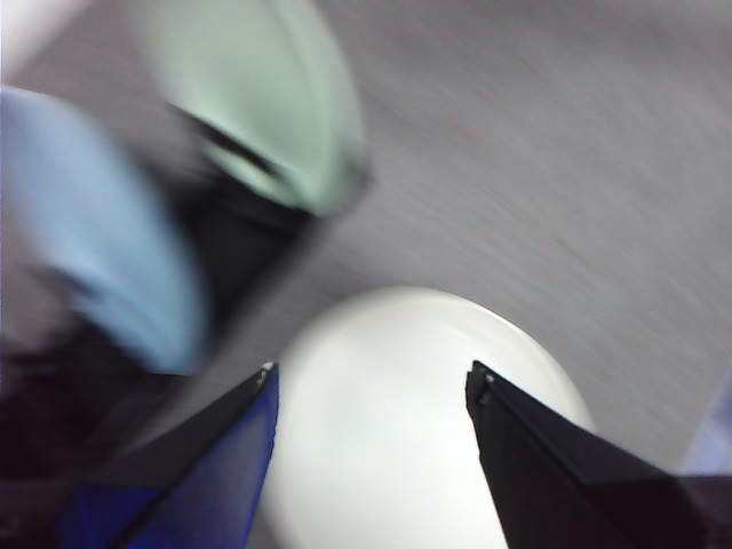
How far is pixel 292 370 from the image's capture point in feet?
1.25

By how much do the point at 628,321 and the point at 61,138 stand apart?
39.2cm

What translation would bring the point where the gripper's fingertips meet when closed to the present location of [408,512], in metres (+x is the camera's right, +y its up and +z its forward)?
(0.021, -0.123, 0.197)

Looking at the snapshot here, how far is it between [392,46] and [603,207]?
259 millimetres

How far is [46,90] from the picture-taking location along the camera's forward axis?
0.59 metres

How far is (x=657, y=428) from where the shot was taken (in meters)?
0.33

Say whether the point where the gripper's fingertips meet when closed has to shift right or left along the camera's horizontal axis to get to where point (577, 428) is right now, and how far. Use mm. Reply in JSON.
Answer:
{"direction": "right", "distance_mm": 37}

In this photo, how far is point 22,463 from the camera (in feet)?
1.23

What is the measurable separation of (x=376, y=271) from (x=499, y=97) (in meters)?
0.20

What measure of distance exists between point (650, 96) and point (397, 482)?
36.6cm

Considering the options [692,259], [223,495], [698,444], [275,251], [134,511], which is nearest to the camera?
[134,511]

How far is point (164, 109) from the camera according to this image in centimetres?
53.3

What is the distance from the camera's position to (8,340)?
1.484 ft

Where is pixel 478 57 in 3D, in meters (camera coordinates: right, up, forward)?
(0.096, 0.202, 0.483)

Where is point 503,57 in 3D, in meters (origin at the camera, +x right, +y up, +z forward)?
(0.118, 0.199, 0.478)

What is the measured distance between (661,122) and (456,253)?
0.20 meters

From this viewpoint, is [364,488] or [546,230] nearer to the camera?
[364,488]

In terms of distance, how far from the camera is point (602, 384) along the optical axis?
34.4cm

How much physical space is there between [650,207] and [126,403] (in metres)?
0.41

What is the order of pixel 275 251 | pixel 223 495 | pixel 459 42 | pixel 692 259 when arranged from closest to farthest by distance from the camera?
pixel 223 495
pixel 692 259
pixel 275 251
pixel 459 42

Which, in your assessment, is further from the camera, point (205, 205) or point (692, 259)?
point (205, 205)

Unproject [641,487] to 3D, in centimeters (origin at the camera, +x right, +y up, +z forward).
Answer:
(3.2, -2.6, 6.3)

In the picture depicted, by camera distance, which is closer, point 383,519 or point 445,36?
point 383,519

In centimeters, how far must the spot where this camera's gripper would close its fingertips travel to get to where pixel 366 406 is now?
23.8

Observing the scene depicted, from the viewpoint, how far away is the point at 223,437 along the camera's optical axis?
0.09m

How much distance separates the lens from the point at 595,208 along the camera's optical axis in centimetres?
39.9

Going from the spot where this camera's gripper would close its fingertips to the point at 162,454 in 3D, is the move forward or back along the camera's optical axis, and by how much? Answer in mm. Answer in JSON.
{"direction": "back", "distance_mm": 46}
